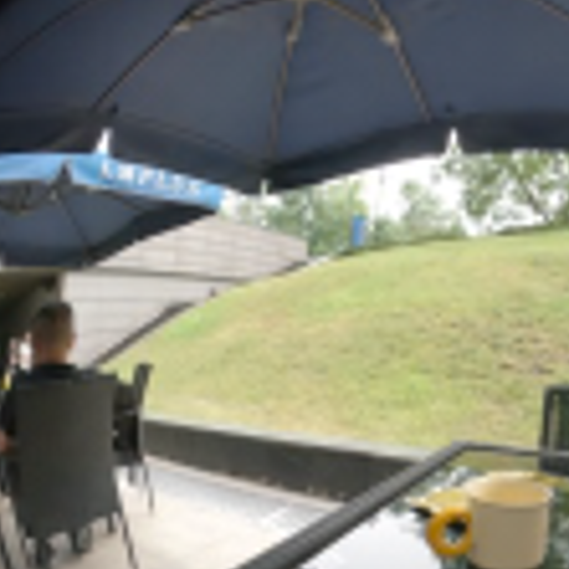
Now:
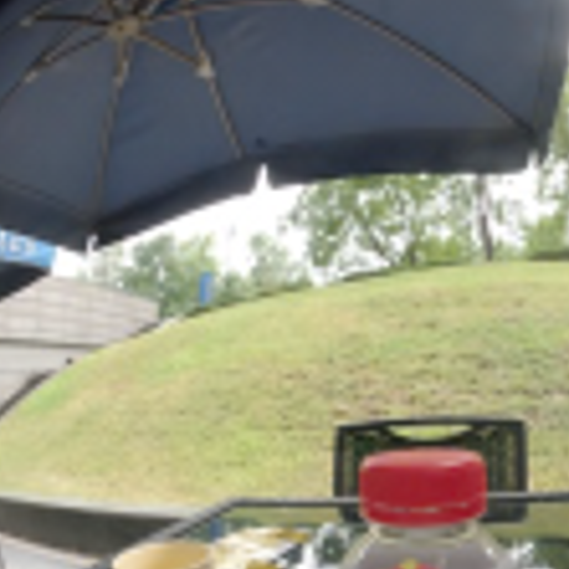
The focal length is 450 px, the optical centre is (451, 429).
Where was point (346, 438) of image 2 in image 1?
[553, 397]
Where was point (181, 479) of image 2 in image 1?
[341, 414]
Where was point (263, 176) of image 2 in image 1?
[453, 141]
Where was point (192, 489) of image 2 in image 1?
[355, 424]
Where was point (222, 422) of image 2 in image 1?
[386, 364]
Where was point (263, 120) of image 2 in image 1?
[453, 88]
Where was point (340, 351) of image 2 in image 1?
[507, 305]
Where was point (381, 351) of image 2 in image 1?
[547, 310]
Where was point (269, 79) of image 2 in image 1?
[458, 51]
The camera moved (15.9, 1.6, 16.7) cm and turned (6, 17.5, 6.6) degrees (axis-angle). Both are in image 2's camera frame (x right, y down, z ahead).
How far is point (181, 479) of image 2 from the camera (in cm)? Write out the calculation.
Match in image 1: (341, 414)
Lens distortion: too large to triangulate
Estimated depth ≈ 316.2 cm
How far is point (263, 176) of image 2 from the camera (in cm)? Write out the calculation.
Match in image 1: (453, 141)
Lens distortion: too large to triangulate
Estimated depth ≈ 170.9 cm
